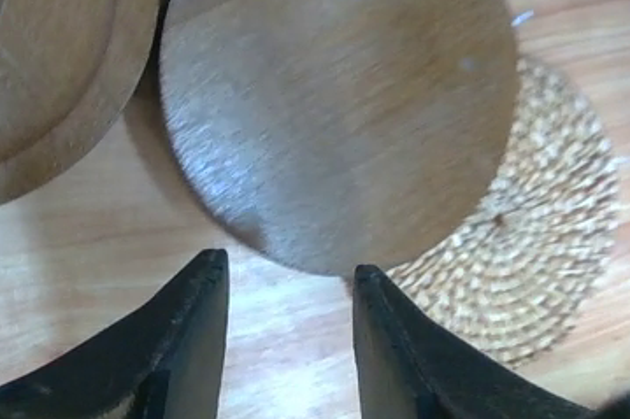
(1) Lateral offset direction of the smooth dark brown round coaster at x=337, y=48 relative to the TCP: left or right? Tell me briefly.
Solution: Should be right.
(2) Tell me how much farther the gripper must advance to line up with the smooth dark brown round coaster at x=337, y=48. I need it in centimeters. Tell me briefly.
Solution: Looks like 6.5 cm.
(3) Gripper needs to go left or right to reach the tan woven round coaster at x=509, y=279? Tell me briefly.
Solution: Right.
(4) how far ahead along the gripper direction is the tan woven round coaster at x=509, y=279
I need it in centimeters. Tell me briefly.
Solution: About 4.7 cm, forward only.
